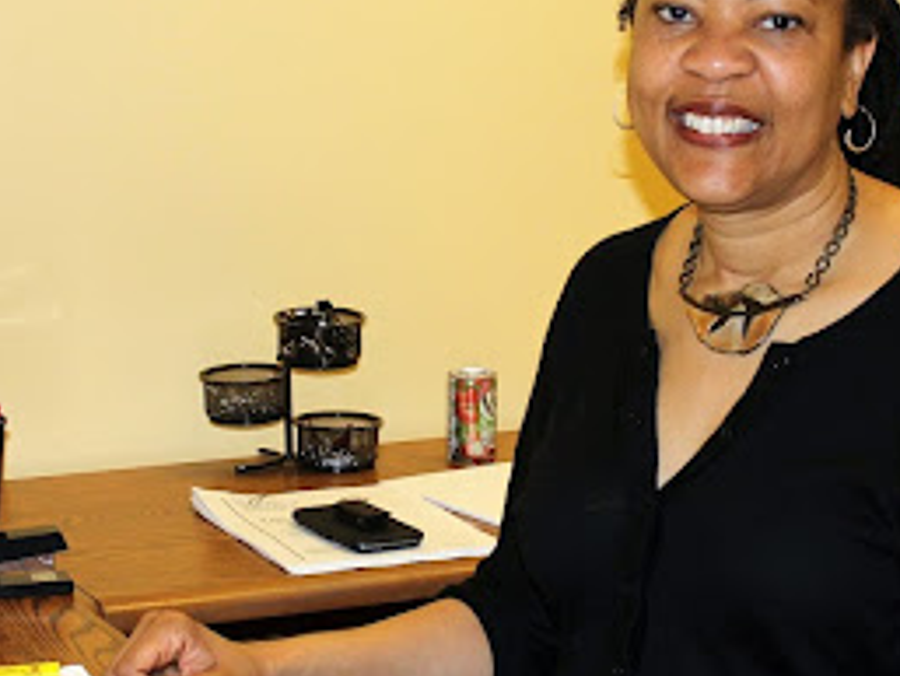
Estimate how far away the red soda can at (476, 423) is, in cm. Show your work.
Edge pixels: (473, 367), (473, 466)
Actual size across the view ≈ 12.1 cm
Size in pixels = 466 - 367 = 99 px
Focal length ≈ 2270 px
Depth = focal length · actual size / size in pixels = 2270 · 12.1 / 99 = 277.4 cm
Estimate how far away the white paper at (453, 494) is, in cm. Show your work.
Edge pixels: (395, 481), (506, 501)
Actual size across the view ≈ 13.0 cm
Size in pixels = √((506 - 395)² + (501 - 481)²) = 113 px
Depth = focal length · actual size / size in pixels = 2270 · 13.0 / 113 = 261.2 cm
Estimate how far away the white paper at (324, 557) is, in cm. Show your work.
Edge pixels: (189, 497), (494, 539)
Actual size across the view ≈ 33.0 cm
Size in pixels = √((494 - 189)² + (539 - 497)²) = 308 px
Depth = focal length · actual size / size in pixels = 2270 · 33.0 / 308 = 243.2 cm
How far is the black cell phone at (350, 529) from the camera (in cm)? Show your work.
Edge pixels: (303, 507), (411, 548)
Actual size across the view ≈ 12.1 cm
Size in pixels = √((411 - 303)² + (548 - 507)²) = 116 px
Depth = focal length · actual size / size in pixels = 2270 · 12.1 / 116 = 236.8 cm
